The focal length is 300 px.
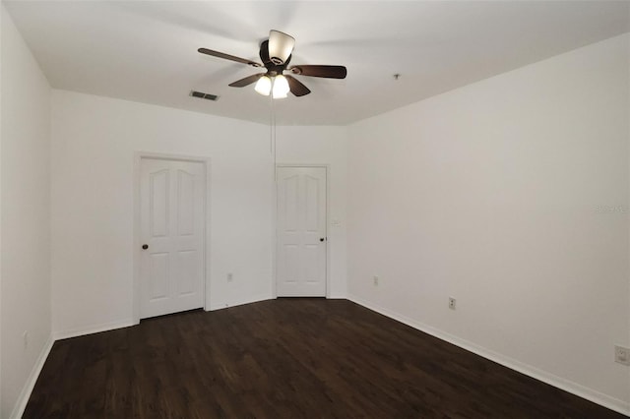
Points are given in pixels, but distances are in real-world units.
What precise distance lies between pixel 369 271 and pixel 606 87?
9.84ft

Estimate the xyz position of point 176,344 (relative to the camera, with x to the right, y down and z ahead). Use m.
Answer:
(-1.40, 1.37, 3.05)

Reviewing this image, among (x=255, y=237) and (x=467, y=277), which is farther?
(x=255, y=237)

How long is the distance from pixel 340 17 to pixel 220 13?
0.74 metres

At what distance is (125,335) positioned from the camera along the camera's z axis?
3234mm

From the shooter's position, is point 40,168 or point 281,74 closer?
point 281,74

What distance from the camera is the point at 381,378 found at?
2.49 meters

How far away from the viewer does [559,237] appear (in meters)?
2.40

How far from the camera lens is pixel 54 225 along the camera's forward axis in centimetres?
308

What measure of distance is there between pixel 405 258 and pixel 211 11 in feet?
10.2

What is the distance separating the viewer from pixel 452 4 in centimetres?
175

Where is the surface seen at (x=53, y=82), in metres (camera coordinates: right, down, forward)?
(-2.51, -1.23, 2.90)

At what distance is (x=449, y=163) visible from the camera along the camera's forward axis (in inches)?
125

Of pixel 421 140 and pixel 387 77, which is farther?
pixel 421 140

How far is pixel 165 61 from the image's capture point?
248 cm

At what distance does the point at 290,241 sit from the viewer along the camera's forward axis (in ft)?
15.0

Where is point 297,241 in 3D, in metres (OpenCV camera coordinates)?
(-0.26, 0.48, 4.56)

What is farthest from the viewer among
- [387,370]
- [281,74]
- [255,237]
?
[255,237]

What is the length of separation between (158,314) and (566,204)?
4370mm

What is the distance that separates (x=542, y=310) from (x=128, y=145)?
4.42 metres

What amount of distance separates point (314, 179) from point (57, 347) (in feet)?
11.4

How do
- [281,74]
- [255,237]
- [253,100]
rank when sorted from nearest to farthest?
[281,74]
[253,100]
[255,237]

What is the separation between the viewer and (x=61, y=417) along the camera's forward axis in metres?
2.00
